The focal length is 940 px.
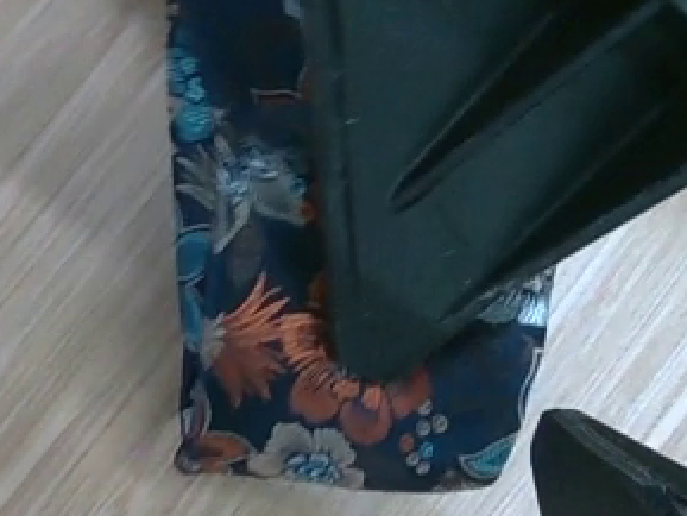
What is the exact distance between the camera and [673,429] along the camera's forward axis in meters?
0.212

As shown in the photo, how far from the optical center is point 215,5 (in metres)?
0.200

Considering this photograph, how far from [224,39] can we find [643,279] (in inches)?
4.21

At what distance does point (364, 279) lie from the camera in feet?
0.486

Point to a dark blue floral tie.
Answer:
(236, 189)

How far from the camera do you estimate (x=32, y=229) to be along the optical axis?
0.200 meters

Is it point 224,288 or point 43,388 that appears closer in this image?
point 224,288

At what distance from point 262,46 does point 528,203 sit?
0.079 metres

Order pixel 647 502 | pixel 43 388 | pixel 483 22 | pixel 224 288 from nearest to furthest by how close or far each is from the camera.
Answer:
pixel 647 502, pixel 483 22, pixel 224 288, pixel 43 388

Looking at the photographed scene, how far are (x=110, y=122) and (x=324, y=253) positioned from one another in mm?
81

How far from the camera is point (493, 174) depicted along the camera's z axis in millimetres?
139

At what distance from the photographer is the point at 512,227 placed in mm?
144

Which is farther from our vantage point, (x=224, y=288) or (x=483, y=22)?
(x=224, y=288)

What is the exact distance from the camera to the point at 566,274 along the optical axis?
0.698ft

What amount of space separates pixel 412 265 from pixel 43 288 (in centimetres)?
9.2

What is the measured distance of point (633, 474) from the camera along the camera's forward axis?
112 millimetres

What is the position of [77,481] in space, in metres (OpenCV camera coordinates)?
(-0.057, 0.048, 0.196)

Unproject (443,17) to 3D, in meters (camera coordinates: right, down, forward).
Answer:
(0.013, -0.032, 0.126)
